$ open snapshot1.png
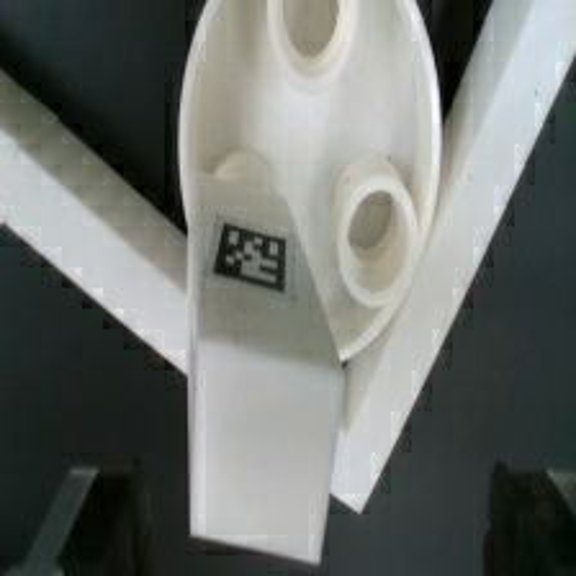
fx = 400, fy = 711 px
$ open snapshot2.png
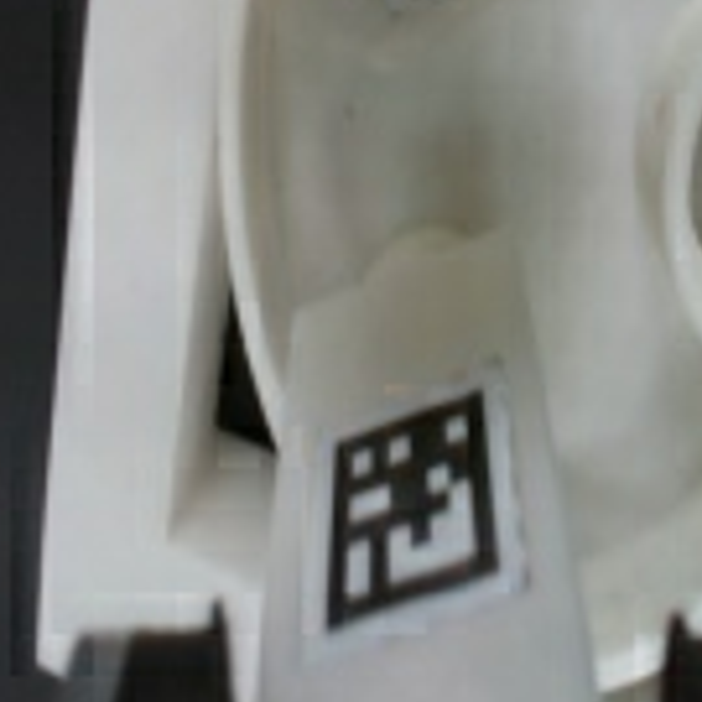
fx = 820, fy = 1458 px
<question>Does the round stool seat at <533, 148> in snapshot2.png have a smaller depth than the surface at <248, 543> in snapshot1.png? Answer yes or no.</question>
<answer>no</answer>
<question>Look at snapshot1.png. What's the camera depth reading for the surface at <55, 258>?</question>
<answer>16.6 cm</answer>
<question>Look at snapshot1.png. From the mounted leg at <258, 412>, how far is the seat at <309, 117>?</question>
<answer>9.7 cm</answer>
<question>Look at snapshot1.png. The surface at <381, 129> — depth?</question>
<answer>17.5 cm</answer>
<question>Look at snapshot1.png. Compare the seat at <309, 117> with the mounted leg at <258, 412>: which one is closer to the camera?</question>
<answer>the mounted leg</answer>
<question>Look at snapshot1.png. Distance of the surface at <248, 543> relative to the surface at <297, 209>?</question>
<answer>9.5 cm</answer>
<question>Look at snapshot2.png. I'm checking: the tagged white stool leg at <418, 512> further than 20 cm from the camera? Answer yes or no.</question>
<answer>no</answer>
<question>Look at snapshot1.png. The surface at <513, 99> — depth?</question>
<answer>15.1 cm</answer>
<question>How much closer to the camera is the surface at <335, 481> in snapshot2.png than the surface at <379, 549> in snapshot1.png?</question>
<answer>13.3 cm</answer>
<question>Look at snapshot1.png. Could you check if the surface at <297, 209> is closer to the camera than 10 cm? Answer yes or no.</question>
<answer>no</answer>
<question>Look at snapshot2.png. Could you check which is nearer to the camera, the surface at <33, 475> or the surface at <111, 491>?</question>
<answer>the surface at <111, 491></answer>
